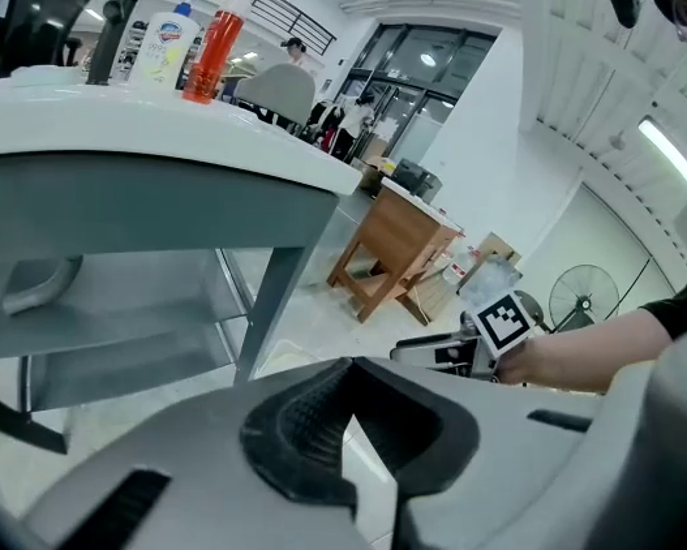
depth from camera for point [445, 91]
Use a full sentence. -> Point [445, 91] has a depth from the camera of 263.1cm.
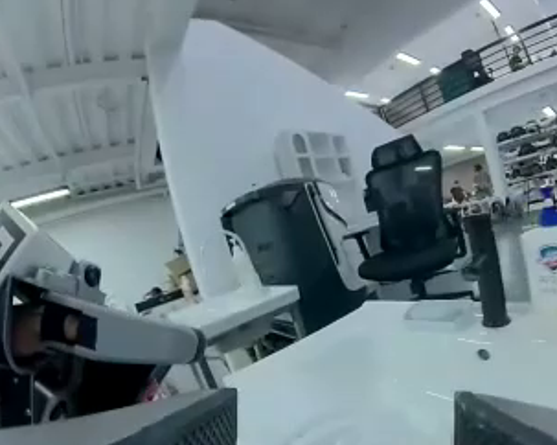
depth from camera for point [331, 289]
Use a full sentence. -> Point [331, 289] has a depth from the camera of 164.5cm.
